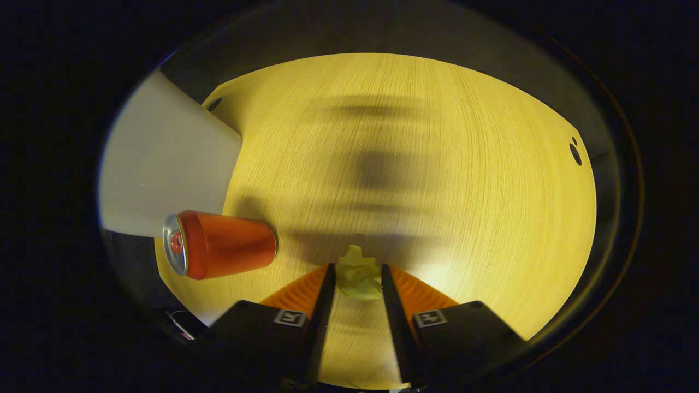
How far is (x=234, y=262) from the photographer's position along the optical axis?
0.11 m

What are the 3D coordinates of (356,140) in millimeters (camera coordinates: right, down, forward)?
(6, -79, 188)

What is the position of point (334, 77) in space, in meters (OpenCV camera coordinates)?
(-0.027, -0.231, 0.218)

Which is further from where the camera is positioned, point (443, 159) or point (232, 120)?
point (232, 120)

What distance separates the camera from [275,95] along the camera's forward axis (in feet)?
0.77

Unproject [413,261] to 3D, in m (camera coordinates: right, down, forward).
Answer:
(0.062, 0.068, 0.155)

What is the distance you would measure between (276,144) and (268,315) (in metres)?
0.22

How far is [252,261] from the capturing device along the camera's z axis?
5.40 inches

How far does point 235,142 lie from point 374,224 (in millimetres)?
231

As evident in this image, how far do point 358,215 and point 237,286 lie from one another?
213 mm

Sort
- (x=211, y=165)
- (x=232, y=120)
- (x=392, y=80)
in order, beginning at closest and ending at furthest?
1. (x=211, y=165)
2. (x=392, y=80)
3. (x=232, y=120)

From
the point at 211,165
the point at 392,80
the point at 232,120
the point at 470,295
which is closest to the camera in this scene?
the point at 470,295

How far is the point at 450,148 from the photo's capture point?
16.8cm

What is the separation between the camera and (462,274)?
0.14m

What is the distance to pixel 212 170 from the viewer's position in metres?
0.17

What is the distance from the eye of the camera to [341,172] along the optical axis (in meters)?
0.18

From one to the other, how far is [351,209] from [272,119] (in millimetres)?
198

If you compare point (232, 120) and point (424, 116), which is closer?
point (424, 116)

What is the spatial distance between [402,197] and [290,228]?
0.12 metres

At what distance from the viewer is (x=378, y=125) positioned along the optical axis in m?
0.19

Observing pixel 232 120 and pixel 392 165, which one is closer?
pixel 392 165

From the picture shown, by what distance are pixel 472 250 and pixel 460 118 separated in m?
0.18

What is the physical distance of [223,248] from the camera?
103mm
